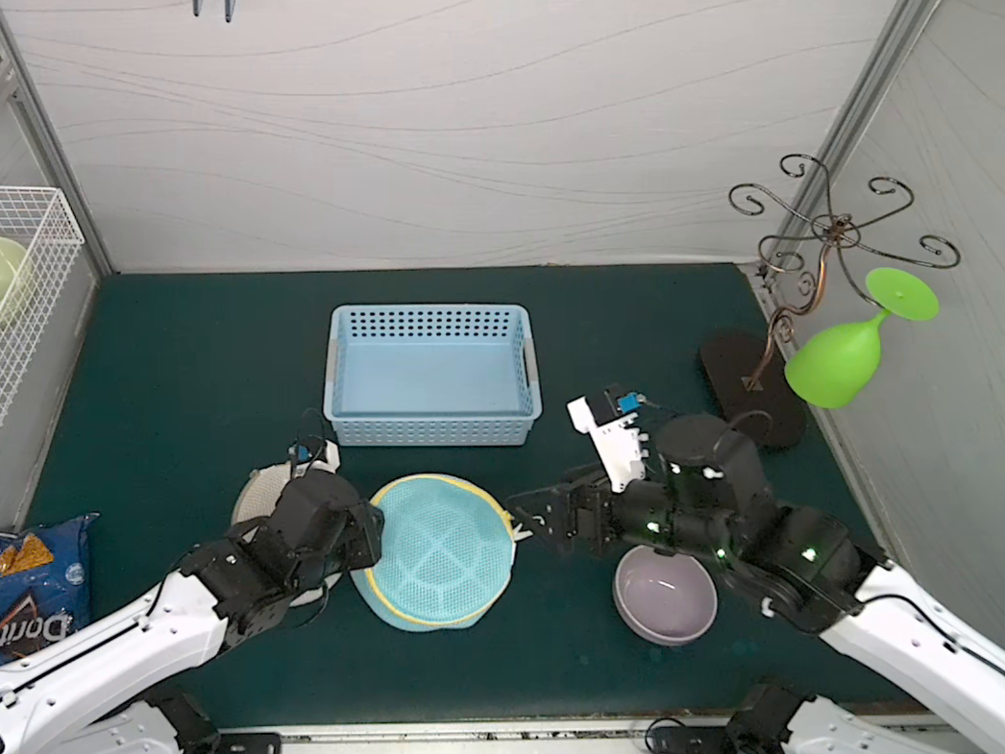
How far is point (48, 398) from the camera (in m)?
1.078
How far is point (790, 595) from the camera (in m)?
0.506
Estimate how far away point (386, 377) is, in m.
1.097
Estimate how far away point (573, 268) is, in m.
1.278
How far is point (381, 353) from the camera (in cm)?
110.6
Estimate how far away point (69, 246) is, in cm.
80.2
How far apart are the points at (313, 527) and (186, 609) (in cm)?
12.8
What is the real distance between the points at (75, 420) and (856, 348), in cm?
105.6
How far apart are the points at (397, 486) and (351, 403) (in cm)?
24.1
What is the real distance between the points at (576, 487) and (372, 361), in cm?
53.2
